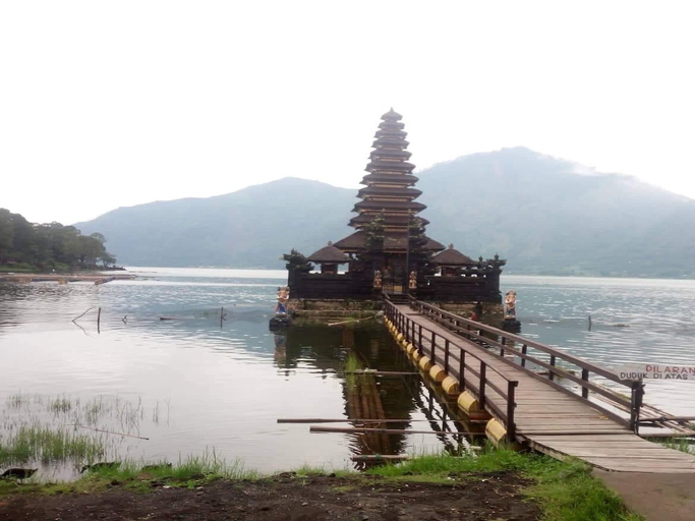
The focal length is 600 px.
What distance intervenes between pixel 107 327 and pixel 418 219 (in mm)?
24257

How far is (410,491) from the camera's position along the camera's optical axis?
7.31m

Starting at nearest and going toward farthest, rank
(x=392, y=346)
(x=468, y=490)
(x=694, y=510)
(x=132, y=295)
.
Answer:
(x=694, y=510), (x=468, y=490), (x=392, y=346), (x=132, y=295)

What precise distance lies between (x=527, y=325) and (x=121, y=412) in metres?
33.9

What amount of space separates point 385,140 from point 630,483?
1860 inches

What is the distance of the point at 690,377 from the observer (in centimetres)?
842

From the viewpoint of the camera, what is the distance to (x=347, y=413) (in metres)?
14.1

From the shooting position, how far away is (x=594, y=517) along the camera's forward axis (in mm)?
5856

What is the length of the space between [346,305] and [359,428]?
29545 mm

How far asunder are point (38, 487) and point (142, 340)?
74.9ft

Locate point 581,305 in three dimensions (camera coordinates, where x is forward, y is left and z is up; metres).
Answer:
(71.67, -28.11, -5.44)

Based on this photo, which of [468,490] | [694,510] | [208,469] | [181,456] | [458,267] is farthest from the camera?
[458,267]

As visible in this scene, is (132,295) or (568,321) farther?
(132,295)

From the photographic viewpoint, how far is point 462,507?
263 inches

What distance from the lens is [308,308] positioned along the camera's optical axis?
4059cm

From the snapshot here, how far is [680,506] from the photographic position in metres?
5.82

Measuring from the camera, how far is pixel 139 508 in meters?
6.97

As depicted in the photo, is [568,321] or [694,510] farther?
[568,321]

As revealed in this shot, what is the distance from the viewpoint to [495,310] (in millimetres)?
42247

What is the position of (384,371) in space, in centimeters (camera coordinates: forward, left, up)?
(1904, -117, -354)

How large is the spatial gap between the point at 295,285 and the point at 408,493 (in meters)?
34.0

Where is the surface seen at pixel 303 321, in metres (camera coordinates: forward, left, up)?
(38.90, 2.83, -3.93)
